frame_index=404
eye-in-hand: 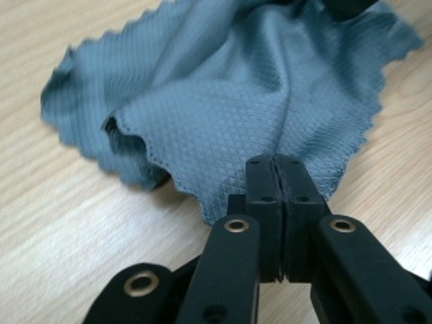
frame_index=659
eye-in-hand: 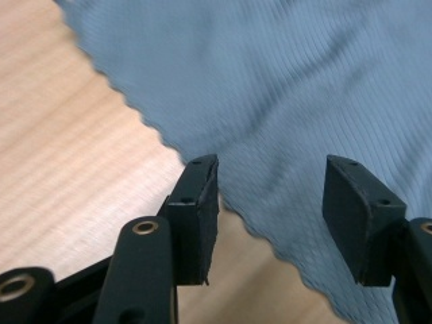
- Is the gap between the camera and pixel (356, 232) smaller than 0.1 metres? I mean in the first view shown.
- yes
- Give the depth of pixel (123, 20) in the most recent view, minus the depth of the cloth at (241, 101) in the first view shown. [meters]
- 0.038 metres
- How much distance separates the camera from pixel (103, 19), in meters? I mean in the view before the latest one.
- 0.185 metres
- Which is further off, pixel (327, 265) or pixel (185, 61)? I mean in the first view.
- pixel (185, 61)
